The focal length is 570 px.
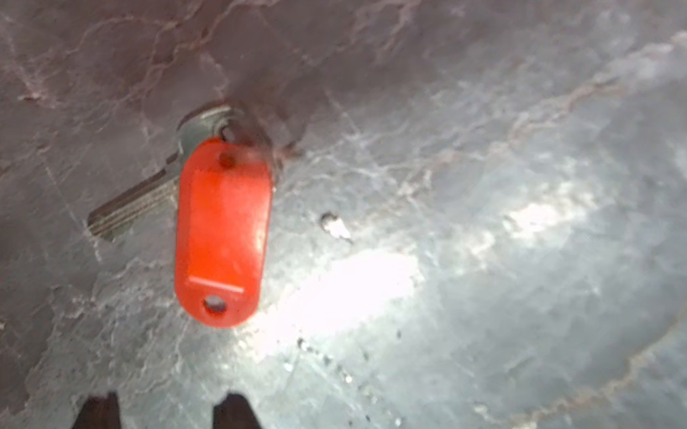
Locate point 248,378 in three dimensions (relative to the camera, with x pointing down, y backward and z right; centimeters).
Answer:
(4.1, -16.2, -2.7)

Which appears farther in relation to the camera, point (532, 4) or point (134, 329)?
point (134, 329)

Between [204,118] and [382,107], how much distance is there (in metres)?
0.04

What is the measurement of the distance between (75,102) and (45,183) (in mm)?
24

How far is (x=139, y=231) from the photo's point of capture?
0.14m

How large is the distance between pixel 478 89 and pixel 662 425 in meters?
0.09

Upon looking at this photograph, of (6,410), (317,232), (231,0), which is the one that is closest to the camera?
(231,0)

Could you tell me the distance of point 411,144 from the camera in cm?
13.7

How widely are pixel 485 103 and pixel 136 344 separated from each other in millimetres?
106

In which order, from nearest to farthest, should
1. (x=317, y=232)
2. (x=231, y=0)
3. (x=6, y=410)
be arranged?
1. (x=231, y=0)
2. (x=317, y=232)
3. (x=6, y=410)

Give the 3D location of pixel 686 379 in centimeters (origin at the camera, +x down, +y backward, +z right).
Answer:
(3.1, -16.3, 7.0)

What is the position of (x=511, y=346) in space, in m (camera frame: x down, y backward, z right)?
(0.027, -0.159, 0.036)

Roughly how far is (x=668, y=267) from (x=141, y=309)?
0.394 ft

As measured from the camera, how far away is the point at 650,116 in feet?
0.45

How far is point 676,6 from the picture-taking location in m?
0.13

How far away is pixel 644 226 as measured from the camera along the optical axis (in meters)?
0.15

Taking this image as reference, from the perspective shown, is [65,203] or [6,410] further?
[6,410]

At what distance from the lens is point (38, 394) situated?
164 millimetres

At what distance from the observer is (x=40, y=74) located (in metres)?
0.12

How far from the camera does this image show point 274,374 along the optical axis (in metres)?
0.16

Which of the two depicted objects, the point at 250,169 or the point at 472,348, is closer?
the point at 250,169

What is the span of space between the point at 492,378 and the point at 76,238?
4.25 inches

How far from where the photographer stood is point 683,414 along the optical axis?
16.7 cm
